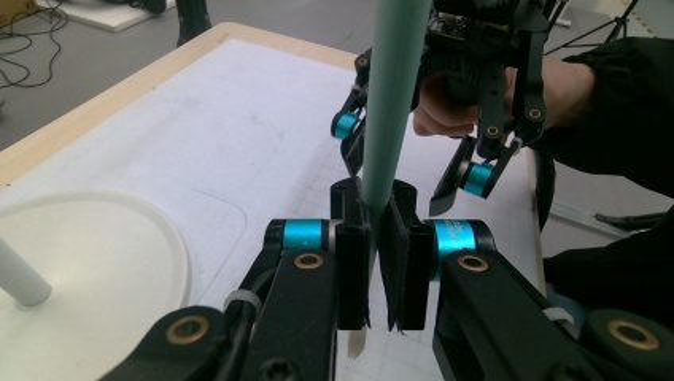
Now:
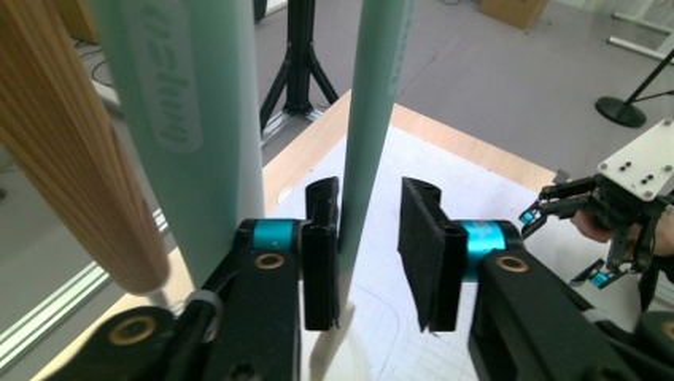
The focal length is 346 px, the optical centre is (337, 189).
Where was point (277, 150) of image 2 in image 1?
hidden
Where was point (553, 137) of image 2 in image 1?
hidden
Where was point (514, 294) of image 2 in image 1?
on the gripper
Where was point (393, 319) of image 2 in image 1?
[239, 219]
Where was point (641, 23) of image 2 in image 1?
out of view
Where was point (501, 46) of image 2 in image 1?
hidden
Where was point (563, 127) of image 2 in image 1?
hidden
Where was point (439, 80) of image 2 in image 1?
hidden
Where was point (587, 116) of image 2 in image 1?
hidden
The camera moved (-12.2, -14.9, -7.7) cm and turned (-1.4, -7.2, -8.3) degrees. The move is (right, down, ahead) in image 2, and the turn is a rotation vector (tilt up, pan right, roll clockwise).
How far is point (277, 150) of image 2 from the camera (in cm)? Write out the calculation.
Match in image 1: hidden, so can't triangulate
Estimated depth: about 148.5 cm
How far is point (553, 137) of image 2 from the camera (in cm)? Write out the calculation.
Match in image 1: hidden, so can't triangulate
Estimated depth: about 182.0 cm
